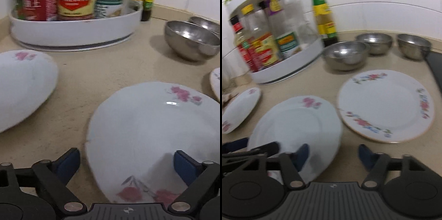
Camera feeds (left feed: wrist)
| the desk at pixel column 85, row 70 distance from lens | 26.4 centimeters |
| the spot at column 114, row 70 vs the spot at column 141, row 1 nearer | The spot at column 114, row 70 |
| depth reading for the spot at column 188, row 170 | 11.3 centimeters |
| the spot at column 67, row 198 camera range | 6.7 centimeters |
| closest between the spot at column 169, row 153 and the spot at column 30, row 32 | The spot at column 169, row 153 |
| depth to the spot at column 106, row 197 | 12.8 centimeters |
